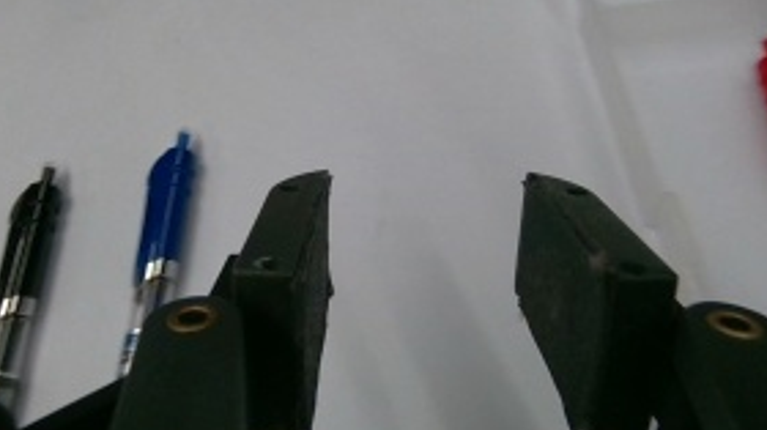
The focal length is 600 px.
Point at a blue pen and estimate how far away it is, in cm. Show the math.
Pixel: (171, 173)
Opposite edges: (137, 250), (180, 257)
Size in the image = √((180 − 137)² + (257 − 250)²) = 44 px
Real size ≈ 1.5 cm
Distance = focal length × real size ÷ size in the image = 600 × 1.5 ÷ 44 = 20.5 cm
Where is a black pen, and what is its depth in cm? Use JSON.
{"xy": [39, 204], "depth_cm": 20.5}
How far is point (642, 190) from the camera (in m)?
0.184
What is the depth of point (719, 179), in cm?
18.4
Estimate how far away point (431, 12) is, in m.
0.242
